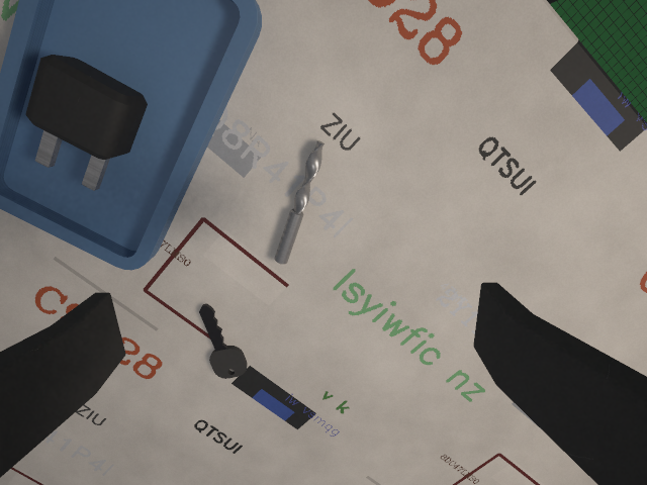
**left shift needed to align gripper with the tray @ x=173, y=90?**
yes

**Tell me the up/down offset of the tray relative to the end effector's line of sight in the wrist image. Write numbers in words.**
sixty-one millimetres up

**Required end-effector translation to the charger? Write numbers in words.**
ninety-one millimetres to the left, then fifty-two millimetres up, then seventy-three millimetres forward

